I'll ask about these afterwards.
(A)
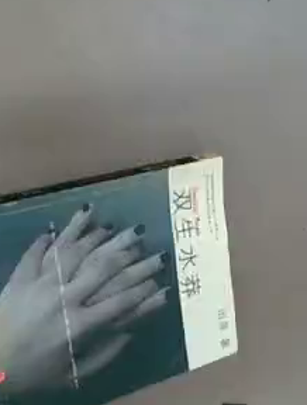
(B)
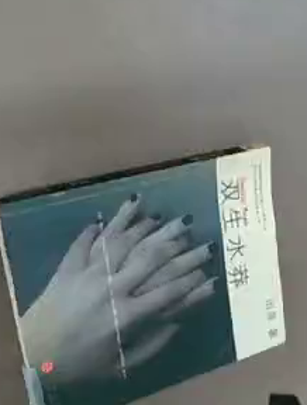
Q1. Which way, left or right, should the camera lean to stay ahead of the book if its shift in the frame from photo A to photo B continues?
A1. Right

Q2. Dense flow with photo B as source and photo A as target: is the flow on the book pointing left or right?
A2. Left

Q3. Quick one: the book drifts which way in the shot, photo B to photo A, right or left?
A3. Left

